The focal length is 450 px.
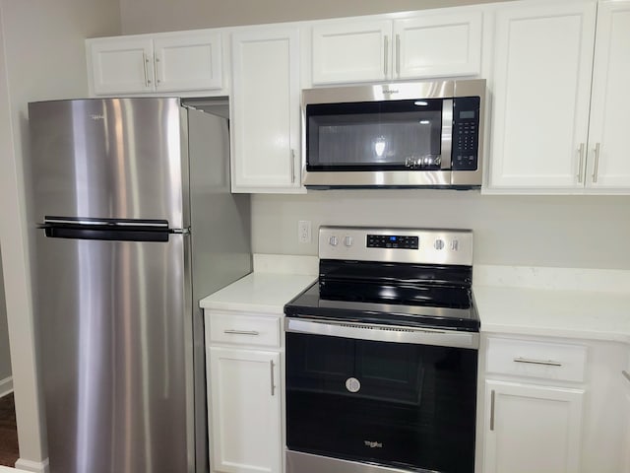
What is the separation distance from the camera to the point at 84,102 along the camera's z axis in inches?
71.9

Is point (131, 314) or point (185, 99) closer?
point (131, 314)

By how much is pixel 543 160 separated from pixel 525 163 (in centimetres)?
7

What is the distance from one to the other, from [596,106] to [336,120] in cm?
105

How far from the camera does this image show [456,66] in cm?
190

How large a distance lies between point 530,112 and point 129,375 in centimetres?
201

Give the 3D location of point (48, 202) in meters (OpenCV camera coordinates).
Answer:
(-1.14, -0.15, 1.93)

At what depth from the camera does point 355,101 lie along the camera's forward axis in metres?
1.95

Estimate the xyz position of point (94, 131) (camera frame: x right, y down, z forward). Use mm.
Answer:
(-895, -426, 1833)

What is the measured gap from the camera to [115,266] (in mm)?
1871

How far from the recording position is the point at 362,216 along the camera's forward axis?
2.40m

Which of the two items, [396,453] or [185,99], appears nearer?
[396,453]

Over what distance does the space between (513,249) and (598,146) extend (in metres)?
0.62

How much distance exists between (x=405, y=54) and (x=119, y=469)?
2.19m

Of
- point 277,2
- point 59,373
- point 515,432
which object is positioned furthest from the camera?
point 277,2

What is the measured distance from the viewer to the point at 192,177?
1.87m

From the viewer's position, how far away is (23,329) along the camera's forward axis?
209cm

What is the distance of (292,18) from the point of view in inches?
94.3

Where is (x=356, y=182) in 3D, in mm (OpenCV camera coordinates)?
(184, -236, 1982)

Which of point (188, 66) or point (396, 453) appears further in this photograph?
point (188, 66)

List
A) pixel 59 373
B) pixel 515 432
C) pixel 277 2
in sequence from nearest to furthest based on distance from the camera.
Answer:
1. pixel 515 432
2. pixel 59 373
3. pixel 277 2

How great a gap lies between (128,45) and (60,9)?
1.08 ft

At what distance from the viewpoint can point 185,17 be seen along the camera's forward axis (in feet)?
8.37
